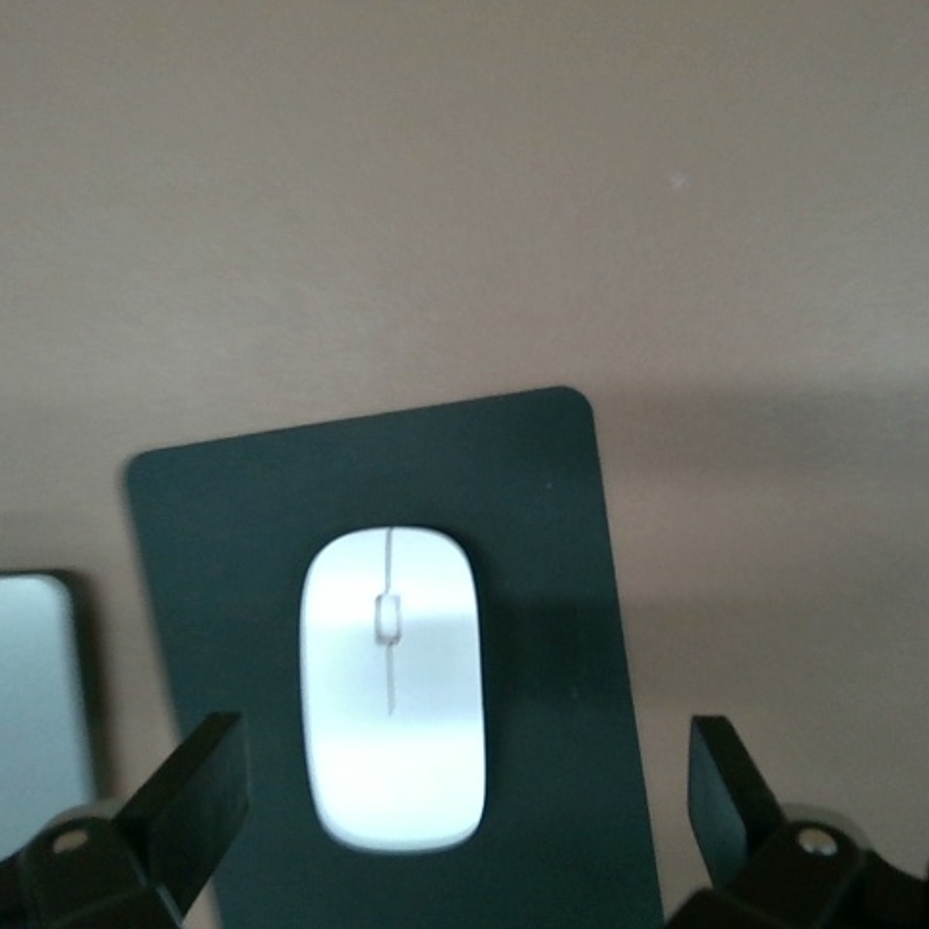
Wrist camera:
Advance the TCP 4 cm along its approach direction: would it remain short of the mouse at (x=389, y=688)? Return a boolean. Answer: true
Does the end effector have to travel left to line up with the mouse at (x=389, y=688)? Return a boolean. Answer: true
